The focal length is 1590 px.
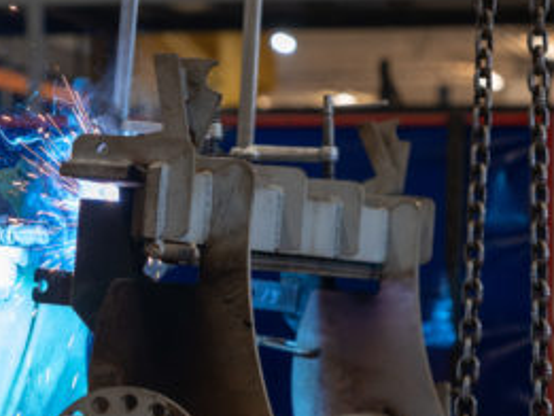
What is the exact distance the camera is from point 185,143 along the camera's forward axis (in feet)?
6.56

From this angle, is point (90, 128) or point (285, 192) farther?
point (90, 128)

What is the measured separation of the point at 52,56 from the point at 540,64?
265 inches

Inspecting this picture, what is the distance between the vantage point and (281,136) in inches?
252

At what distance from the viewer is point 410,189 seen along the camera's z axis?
637 centimetres

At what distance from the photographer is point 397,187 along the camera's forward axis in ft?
9.87

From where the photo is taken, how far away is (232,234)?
2.02 metres

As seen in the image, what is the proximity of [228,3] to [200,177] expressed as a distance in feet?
21.3

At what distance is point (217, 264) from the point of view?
2.02 m

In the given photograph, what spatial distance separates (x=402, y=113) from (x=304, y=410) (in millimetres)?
3732

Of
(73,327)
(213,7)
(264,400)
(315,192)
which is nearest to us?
(264,400)

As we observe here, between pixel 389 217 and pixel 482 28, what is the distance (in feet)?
1.75

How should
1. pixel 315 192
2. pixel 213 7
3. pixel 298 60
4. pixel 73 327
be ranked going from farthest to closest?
pixel 298 60, pixel 213 7, pixel 73 327, pixel 315 192

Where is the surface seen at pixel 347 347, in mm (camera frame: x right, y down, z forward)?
(129, 258, 2969)

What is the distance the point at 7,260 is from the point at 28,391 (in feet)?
0.96

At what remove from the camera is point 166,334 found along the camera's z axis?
6.63ft

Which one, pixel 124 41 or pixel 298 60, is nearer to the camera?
pixel 124 41

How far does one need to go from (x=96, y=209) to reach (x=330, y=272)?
0.66m

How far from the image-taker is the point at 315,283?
9.62ft

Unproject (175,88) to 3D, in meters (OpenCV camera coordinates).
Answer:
(-0.13, -0.15, 2.03)

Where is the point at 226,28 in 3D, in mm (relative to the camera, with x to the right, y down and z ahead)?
(-293, -1035, 9155)

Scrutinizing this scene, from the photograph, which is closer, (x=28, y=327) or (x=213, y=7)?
(x=28, y=327)

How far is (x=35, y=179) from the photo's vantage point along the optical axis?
299 cm
